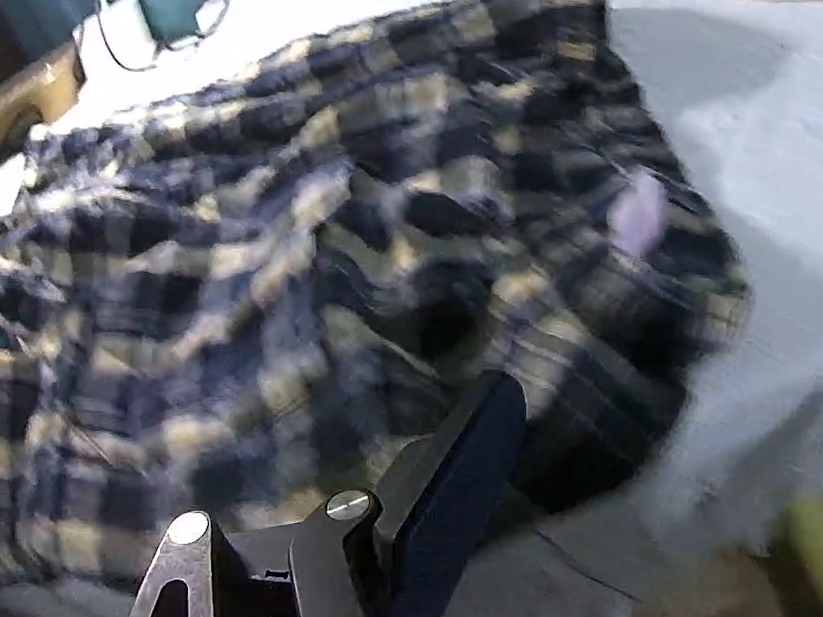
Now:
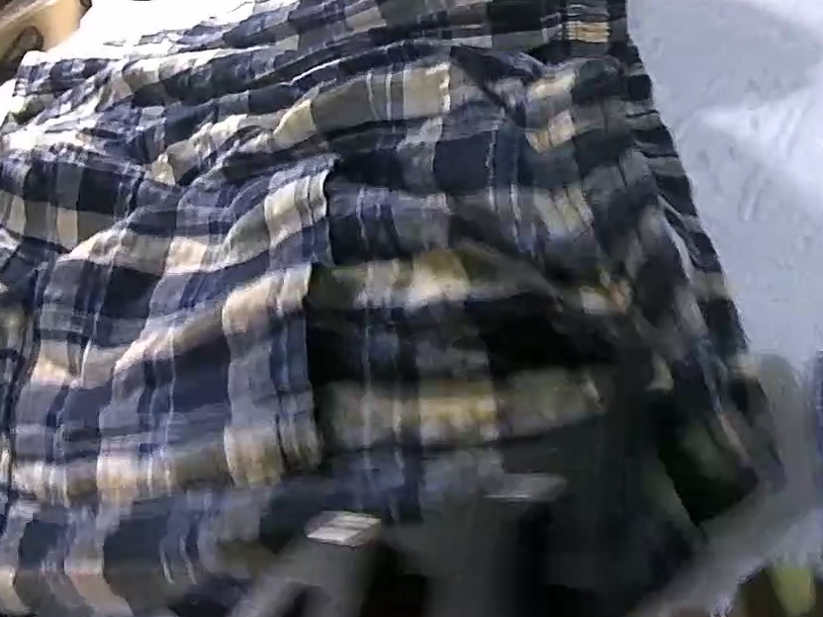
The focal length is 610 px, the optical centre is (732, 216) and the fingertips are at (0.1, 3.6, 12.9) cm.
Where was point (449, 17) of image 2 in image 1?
[461, 50]
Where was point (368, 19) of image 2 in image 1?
[385, 60]
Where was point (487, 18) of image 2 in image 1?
[494, 48]
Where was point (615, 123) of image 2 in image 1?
[613, 124]
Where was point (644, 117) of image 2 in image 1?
[638, 117]
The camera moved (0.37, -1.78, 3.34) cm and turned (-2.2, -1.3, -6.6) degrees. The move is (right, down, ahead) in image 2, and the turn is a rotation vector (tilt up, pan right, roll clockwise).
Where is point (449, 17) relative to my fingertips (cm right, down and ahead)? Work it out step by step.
In image 1: (461, 50)
Lens distortion: too large to triangulate
Depth ≈ 20.8 cm
Right of the camera ≈ -10.9 cm
Down from the camera ≈ -7.7 cm
From the fingertips = (right, down, depth) − fingertips = (-10.9, -7.7, 20.8) − (0.1, 3.6, 12.9) = (-11.0, -11.3, 7.9) cm
Would the fingertips close on that exact spot? no
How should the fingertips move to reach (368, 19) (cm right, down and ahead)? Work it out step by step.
In image 1: (385, 60)
Lens distortion: too large to triangulate
Depth ≈ 20.6 cm
Right of the camera ≈ -14.8 cm
Down from the camera ≈ -8.0 cm
From the fingertips = (right, down, depth) − fingertips = (-14.8, -8.0, 20.6) − (0.1, 3.6, 12.9) = (-14.9, -11.6, 7.7) cm
Would the fingertips close on that exact spot? no
